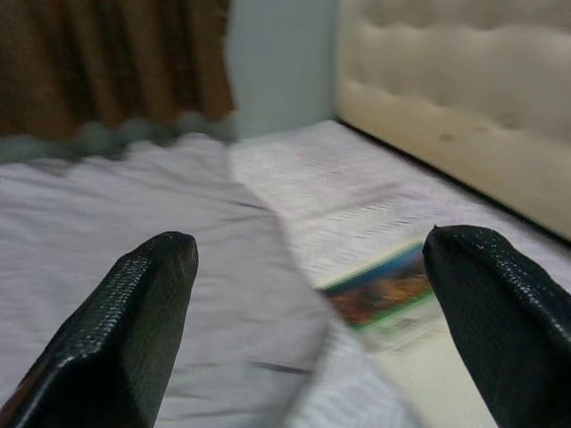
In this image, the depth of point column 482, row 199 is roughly 28.7 inches.
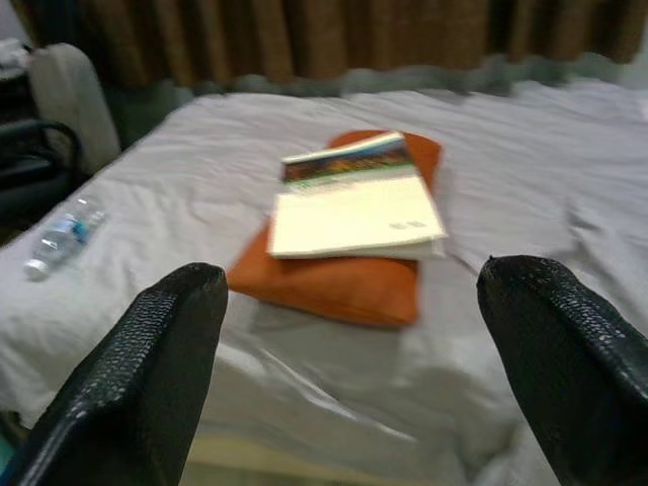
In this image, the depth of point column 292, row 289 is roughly 18.5 inches.
